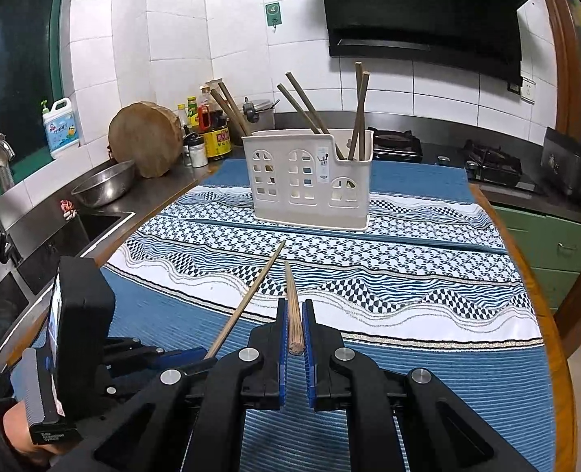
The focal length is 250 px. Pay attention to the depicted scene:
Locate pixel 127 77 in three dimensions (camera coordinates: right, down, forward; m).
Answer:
(-0.701, -0.694, 0.749)

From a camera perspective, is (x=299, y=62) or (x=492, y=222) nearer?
(x=492, y=222)

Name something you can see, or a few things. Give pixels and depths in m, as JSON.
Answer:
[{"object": "sink", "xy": [89, 227], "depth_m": 0.661}, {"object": "blue patterned cloth", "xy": [435, 353], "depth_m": 0.193}, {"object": "gas stove", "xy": [492, 166], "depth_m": 0.658}, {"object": "round wooden board", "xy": [146, 146], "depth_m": 0.764}, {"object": "holder", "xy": [309, 183], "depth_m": 0.353}, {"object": "steel bowl", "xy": [103, 189], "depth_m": 0.645}]

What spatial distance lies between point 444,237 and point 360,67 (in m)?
0.27

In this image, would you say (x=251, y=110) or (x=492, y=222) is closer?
(x=492, y=222)

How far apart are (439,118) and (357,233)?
3.099ft

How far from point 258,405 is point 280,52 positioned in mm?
1269

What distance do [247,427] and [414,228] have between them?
0.35 m

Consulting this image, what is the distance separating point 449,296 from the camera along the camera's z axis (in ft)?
0.81

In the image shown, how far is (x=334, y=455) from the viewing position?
13.3 cm

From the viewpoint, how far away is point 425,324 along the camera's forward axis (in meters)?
0.22

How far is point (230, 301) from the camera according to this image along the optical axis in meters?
0.28

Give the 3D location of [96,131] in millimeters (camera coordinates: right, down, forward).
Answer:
(-826, -452, 759)

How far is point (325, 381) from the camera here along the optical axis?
68 millimetres

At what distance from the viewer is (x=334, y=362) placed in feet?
0.24

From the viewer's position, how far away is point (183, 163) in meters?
0.91

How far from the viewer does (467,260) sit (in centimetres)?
28.8

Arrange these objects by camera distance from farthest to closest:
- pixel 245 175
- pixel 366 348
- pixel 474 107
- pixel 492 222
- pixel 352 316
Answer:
pixel 474 107 → pixel 245 175 → pixel 492 222 → pixel 352 316 → pixel 366 348
